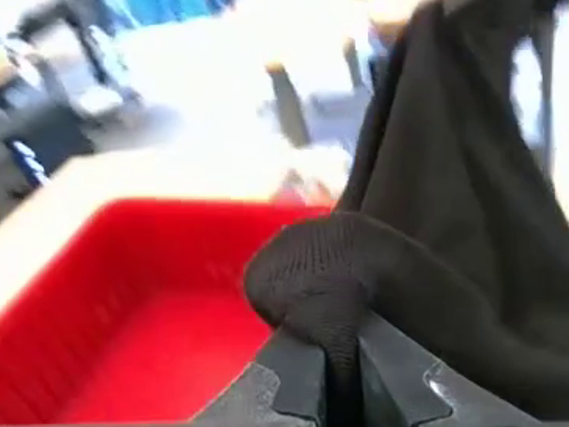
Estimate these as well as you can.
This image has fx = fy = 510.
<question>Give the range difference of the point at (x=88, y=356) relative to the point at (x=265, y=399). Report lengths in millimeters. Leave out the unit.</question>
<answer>705</answer>
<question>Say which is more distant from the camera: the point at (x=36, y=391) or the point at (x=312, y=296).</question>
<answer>point at (x=36, y=391)</answer>
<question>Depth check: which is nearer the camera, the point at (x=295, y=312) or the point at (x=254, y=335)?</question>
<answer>point at (x=295, y=312)</answer>
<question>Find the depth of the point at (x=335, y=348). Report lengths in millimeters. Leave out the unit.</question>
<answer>85</answer>
